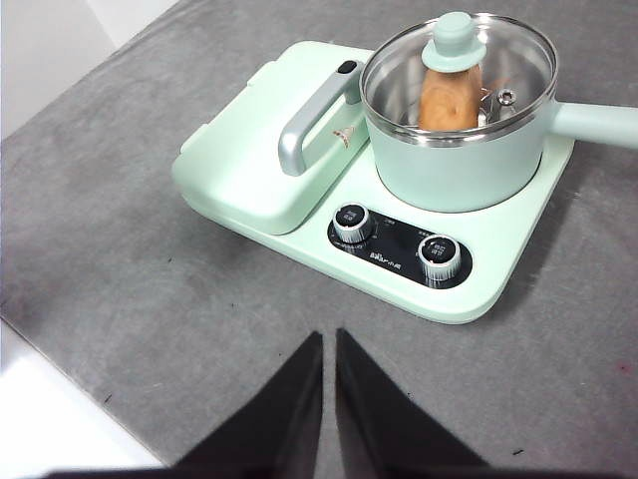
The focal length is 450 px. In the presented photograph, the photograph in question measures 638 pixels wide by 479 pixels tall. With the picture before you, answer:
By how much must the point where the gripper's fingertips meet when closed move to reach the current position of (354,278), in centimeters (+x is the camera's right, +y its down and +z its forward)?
(2.3, 0.6, 26.8)

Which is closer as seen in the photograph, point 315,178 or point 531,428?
point 531,428

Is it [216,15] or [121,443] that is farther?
[216,15]

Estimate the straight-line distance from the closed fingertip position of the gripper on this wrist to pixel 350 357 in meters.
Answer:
0.020

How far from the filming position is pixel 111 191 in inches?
24.60

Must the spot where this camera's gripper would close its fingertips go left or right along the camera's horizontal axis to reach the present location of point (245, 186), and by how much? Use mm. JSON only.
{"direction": "left", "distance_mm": 80}

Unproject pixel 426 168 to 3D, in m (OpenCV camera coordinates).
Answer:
(0.080, -0.057, 0.365)

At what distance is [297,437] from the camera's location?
0.081 metres

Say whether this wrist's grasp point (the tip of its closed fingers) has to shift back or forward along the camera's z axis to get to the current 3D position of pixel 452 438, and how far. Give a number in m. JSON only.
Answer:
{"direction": "back", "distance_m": 0.049}

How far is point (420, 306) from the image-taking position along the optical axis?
1.178 feet

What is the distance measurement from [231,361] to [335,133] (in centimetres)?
24.3

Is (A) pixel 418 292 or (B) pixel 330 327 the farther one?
(B) pixel 330 327

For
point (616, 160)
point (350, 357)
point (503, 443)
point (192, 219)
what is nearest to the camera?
point (350, 357)

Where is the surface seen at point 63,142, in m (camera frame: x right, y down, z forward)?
(-0.426, -0.155, 0.730)

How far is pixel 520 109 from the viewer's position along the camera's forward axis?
1.137ft

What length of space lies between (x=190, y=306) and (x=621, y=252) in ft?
1.362

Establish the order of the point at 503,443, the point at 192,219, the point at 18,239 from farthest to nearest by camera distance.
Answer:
the point at 18,239, the point at 192,219, the point at 503,443

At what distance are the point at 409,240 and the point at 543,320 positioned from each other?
5.12 inches

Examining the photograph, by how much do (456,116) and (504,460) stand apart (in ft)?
0.871

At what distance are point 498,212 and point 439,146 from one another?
9.2cm

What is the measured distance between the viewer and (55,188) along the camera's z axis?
0.658 metres

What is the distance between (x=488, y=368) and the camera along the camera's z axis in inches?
14.49

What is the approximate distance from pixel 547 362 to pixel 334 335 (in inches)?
7.02

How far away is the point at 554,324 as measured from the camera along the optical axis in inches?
14.81

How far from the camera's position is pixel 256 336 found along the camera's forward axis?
435mm

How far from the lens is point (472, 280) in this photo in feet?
1.173

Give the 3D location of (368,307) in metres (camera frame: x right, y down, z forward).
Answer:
(0.039, 0.066, 0.426)
